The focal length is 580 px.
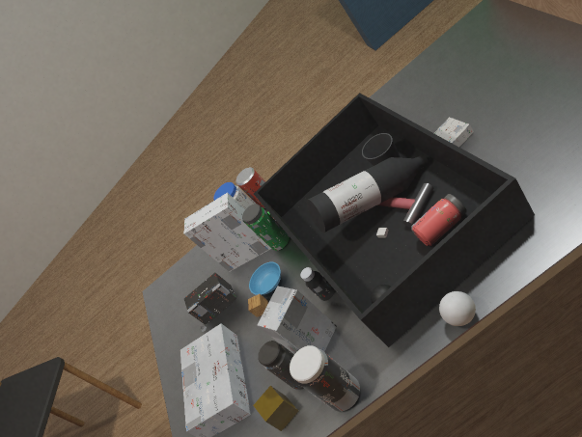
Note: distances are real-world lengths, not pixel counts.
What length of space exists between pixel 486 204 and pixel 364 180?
1.076 ft

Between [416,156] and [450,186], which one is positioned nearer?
[450,186]

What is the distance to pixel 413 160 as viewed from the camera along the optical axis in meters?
1.419

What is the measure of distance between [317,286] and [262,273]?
0.251m

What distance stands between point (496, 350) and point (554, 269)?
2.352 ft

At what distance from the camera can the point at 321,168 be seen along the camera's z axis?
5.396 feet

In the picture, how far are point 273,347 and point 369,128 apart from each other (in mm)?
736

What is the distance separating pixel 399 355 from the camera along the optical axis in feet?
3.831

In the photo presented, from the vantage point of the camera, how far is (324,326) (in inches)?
50.27

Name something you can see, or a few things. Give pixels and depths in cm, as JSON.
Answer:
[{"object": "bowl", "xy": [264, 279], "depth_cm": 154.1}, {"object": "cube", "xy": [275, 408], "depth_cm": 119.1}, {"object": "jar", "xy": [278, 362], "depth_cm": 118.9}]

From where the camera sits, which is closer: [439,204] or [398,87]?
[439,204]

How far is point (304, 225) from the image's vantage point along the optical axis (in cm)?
158.3

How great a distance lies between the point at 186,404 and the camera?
1334 mm

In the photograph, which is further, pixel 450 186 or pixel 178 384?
pixel 178 384

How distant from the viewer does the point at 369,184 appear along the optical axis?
1365 millimetres

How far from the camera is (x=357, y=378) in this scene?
1191mm

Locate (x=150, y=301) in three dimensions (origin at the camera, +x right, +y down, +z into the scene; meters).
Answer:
(-0.444, 0.262, 1.802)

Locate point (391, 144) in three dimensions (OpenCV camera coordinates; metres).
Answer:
(0.248, -0.183, 1.448)
